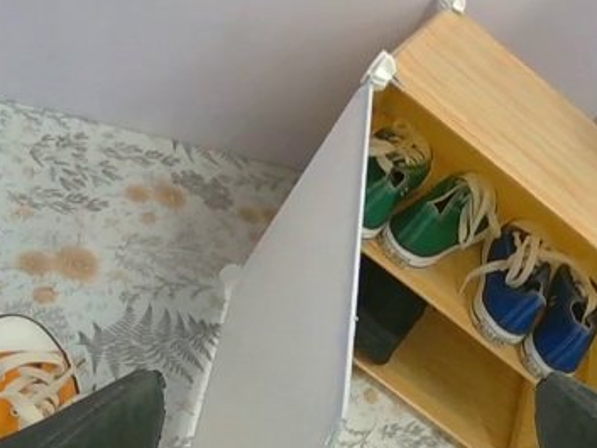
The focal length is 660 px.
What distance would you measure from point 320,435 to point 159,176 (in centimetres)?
59.3

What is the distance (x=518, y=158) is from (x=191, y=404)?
39.8 cm

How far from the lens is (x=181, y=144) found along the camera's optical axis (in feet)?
3.011

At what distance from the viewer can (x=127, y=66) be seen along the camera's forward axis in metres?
0.819

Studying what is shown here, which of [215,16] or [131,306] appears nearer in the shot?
[131,306]

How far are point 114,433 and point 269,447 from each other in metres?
0.272

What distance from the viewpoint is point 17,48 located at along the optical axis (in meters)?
0.774

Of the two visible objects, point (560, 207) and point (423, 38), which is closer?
point (560, 207)

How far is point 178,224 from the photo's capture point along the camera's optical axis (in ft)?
2.663

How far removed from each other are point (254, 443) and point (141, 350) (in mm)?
287

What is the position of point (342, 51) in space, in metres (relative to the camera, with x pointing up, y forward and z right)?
(0.217, 0.868, 0.058)

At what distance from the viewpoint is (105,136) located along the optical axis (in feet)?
2.813

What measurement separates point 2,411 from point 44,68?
0.436 meters

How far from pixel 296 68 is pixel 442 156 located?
217 mm

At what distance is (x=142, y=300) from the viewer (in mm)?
707

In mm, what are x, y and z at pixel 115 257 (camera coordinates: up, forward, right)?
(-38, 732, -196)

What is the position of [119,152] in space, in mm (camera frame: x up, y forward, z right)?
(84, 848, -218)

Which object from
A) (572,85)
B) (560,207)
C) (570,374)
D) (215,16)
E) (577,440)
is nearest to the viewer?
(577,440)

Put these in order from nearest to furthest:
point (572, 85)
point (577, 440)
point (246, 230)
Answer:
point (577, 440) < point (246, 230) < point (572, 85)

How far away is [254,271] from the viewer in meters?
0.677

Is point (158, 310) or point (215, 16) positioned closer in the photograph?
point (158, 310)

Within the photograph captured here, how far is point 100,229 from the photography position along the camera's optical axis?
29.49 inches

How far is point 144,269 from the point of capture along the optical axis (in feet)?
2.423
